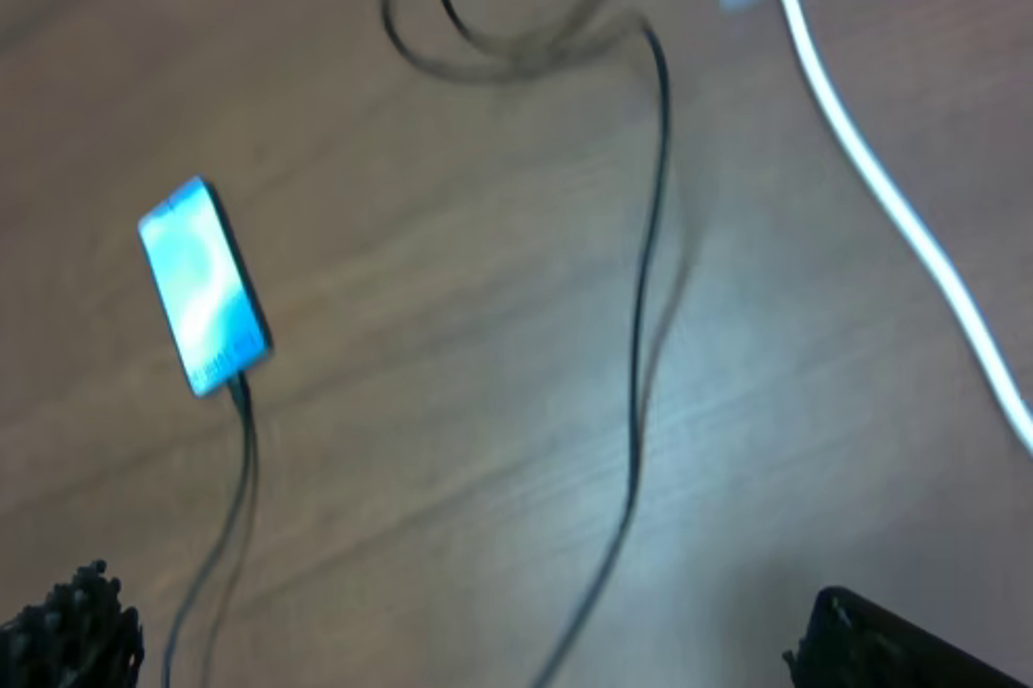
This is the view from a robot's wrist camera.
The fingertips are 11.8 inches off the tabletop.
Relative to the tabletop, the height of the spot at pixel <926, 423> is 0.0 inches.
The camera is 15.4 inches above the tabletop.
